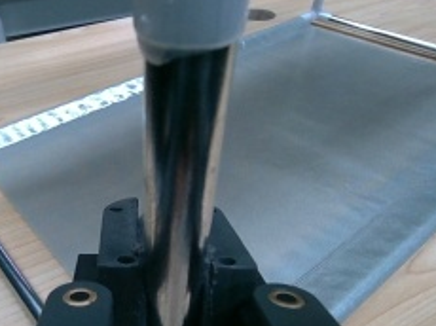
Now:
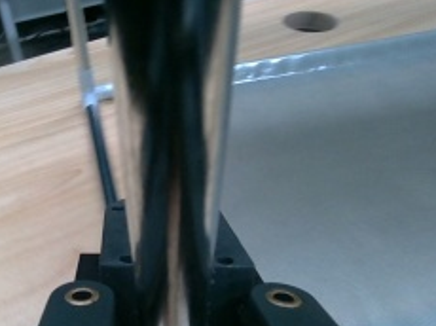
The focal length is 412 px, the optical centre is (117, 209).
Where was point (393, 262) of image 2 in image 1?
[298, 127]
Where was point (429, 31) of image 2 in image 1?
[335, 21]
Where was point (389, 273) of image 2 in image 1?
[295, 131]
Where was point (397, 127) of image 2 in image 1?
[308, 70]
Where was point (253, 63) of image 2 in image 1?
hidden
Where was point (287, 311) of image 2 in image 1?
on the gripper
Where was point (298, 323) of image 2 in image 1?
on the gripper
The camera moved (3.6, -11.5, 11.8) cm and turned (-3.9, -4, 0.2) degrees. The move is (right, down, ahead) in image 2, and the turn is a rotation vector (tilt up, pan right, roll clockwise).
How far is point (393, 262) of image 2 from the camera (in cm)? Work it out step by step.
In image 1: (298, 127)
Lens distortion: small
Corrected for the turn = (298, 127) rotated by (3.9, 4, -0.2) degrees = (336, 93)
Parallax in y = 93 − 262 = -169 px
Pixels from centre = 93 − 209 = -116 px
Depth = (focal length × move down − pixels from centre × move ahead) / parallax = (412 × (-11.5) − (-116) × 11.8) / (-169) = (-4738 − (-1368.8)) / (-169) = -3369.2 / (-169) = 19.9 cm
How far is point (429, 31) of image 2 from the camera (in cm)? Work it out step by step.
In image 1: (335, 21)
Lens distortion: small
Corrected for the turn = (335, 21) rotated by (3.9, 4, -0.2) degrees = (381, -24)
Parallax in y = -24 − 31 = -55 px
Pixels from centre = -24 − 209 = -233 px
Depth = (focal length × move down − pixels from centre × move ahead) / parallax = (412 × (-11.5) − (-233) × 11.8) / (-55) = (-4738 − (-2749.4)) / (-55) = -1988.6 / (-55) = 36.2 cm
